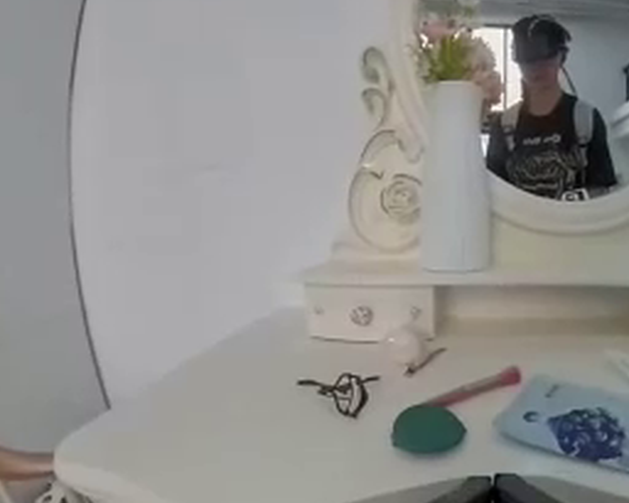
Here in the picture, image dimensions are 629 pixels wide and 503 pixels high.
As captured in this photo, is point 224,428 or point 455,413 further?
point 224,428

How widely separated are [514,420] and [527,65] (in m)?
0.531

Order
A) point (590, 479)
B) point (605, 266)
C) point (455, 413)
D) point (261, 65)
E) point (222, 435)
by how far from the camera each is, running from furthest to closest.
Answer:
point (261, 65), point (605, 266), point (222, 435), point (455, 413), point (590, 479)

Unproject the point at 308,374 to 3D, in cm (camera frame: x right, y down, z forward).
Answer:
(-1.2, 12.9, 40.1)

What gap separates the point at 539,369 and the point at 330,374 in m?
0.225

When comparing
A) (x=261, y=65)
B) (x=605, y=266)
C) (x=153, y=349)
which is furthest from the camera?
(x=153, y=349)

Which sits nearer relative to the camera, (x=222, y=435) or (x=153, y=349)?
(x=222, y=435)

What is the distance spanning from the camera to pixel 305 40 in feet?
1.996

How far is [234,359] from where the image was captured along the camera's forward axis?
1.548ft

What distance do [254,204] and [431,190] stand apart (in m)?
0.331

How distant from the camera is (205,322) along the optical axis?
76.6cm

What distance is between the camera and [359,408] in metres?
0.301

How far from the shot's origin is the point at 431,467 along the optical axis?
0.711ft

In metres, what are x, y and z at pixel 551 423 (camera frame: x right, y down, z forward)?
(0.168, 0.132, 0.218)

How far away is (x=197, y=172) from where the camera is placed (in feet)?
2.395

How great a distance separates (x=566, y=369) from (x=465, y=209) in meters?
0.231

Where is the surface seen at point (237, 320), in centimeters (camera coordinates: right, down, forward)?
(-14.6, 12.4, 72.9)

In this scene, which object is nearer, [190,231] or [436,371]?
[436,371]

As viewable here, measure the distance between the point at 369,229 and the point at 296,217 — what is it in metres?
0.134

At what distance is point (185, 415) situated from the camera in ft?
1.136

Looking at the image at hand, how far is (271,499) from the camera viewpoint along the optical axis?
0.221 m

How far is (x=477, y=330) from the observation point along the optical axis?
1.558ft

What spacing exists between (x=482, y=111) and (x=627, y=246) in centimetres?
30.3
